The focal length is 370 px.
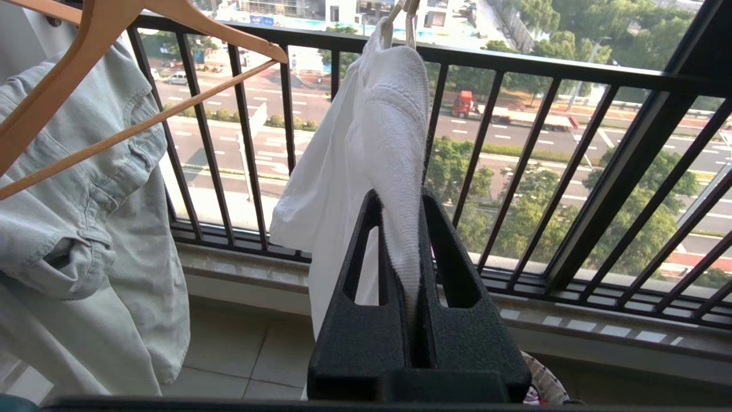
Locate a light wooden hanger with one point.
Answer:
[89,47]

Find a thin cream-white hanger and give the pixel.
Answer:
(400,18)

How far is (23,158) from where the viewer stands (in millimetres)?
425

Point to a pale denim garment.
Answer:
(86, 229)
